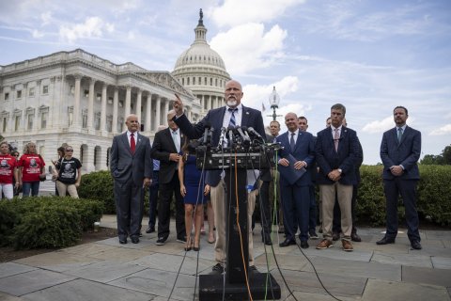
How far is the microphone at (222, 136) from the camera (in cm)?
412.5
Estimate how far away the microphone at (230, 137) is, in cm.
399.8
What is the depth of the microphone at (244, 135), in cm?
379.7
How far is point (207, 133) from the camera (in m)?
3.983
